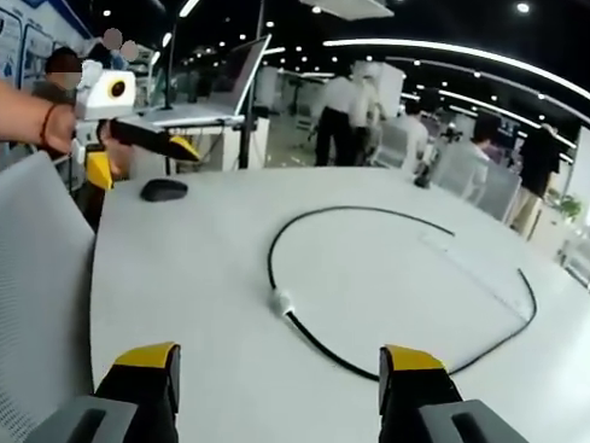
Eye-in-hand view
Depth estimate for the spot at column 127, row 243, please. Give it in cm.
31.6 cm.
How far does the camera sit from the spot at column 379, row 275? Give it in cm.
36.3 cm.
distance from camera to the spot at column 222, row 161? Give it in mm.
1970 mm.
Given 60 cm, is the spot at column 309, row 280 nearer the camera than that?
Yes.
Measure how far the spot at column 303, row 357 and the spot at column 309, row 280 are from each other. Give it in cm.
12.1 cm.
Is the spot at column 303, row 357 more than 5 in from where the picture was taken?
Yes.
